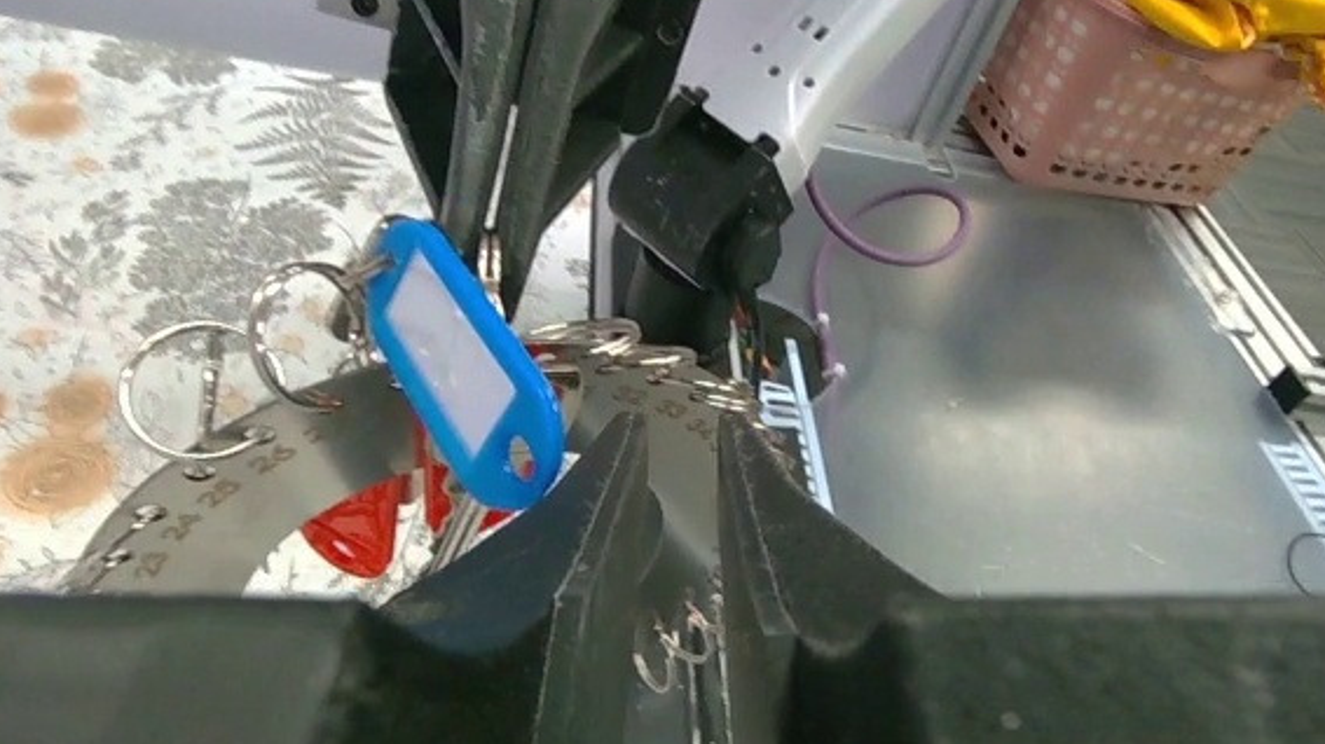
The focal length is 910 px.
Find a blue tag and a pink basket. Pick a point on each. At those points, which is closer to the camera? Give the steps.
Blue tag: pixel (471, 382), depth ≈ 12.8 cm
Pink basket: pixel (1092, 101), depth ≈ 74.0 cm
Comparison: 12.8 < 74.0
Closer: blue tag
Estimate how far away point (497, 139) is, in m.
0.14
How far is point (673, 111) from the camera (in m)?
0.46
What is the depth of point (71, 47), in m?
0.62
